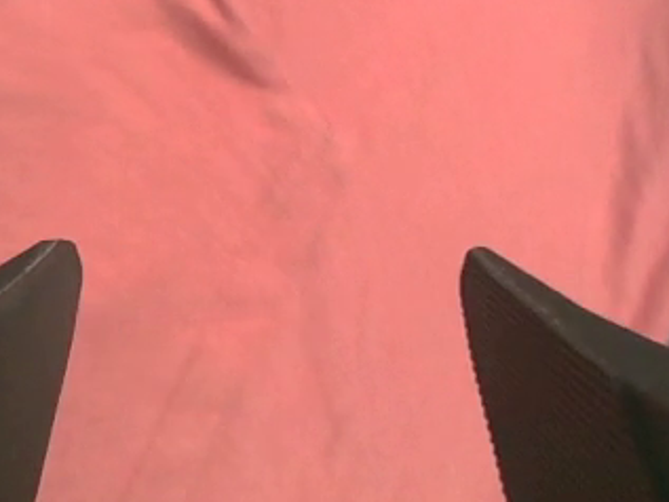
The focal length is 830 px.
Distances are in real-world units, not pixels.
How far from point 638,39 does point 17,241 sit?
1.038 feet

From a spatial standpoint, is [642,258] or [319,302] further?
[642,258]

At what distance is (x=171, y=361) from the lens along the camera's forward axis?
0.925 ft

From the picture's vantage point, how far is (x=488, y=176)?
0.363 metres

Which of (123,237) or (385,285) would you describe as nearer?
(123,237)

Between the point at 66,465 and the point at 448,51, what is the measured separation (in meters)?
0.215

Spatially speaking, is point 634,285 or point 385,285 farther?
point 634,285

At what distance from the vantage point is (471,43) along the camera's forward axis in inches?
13.74

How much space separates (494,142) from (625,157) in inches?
3.57

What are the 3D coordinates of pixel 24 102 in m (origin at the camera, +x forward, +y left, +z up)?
(0.240, 0.093, 0.045)

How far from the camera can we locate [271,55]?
0.292 m

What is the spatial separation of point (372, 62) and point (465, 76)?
0.050 m

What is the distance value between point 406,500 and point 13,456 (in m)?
0.257

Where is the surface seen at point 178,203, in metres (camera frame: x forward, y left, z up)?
(0.277, 0.053, 0.016)

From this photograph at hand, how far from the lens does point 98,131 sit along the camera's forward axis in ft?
0.840

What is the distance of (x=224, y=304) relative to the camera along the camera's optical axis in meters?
0.292

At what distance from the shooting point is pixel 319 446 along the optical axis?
12.74 inches

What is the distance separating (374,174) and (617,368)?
23.7 centimetres

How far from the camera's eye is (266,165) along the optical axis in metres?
0.296

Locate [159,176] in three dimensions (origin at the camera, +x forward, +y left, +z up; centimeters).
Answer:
(27.1, 5.8, 2.5)

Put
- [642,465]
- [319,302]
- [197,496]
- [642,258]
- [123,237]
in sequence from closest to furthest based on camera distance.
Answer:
[642,465], [123,237], [197,496], [319,302], [642,258]

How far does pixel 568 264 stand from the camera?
0.399 m

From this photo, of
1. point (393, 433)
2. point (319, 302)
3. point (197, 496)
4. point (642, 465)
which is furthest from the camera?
point (393, 433)
